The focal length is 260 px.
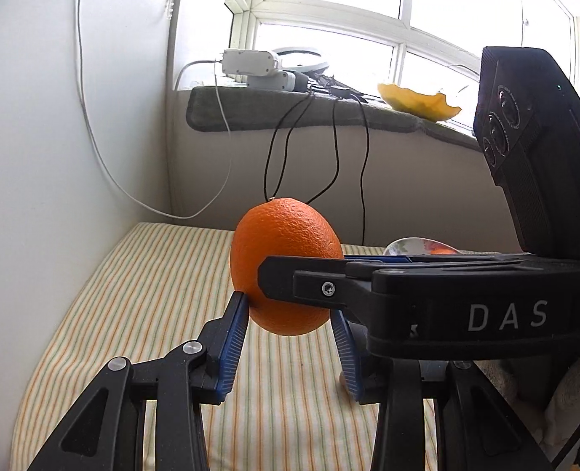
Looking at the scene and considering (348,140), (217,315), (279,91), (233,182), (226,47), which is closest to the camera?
(217,315)

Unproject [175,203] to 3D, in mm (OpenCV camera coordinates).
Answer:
(-237, -65, 497)

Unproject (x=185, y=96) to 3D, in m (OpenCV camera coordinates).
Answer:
(-0.189, -0.249, 0.391)

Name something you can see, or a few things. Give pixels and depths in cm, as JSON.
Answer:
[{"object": "big orange", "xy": [282, 231], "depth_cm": 11.8}, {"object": "yellow peel", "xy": [417, 100], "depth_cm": 40.3}, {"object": "striped cloth", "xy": [146, 288], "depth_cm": 25.5}]

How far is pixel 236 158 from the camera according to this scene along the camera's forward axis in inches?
17.51

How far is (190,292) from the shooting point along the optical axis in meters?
0.262

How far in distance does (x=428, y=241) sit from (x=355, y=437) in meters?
0.291

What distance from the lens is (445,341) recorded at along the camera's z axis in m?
0.045

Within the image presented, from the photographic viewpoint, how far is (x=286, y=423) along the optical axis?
0.525 ft

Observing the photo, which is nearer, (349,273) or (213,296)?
(349,273)

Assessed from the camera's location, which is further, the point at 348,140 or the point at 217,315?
the point at 348,140

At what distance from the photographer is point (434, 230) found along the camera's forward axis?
0.539 m

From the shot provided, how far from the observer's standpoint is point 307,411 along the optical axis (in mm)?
171

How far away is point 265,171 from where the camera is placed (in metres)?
0.429

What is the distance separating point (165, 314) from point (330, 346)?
0.544ft

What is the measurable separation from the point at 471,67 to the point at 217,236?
147.1cm

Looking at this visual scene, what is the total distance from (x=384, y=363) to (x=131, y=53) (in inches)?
16.61

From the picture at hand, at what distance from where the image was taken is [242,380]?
7.42 inches
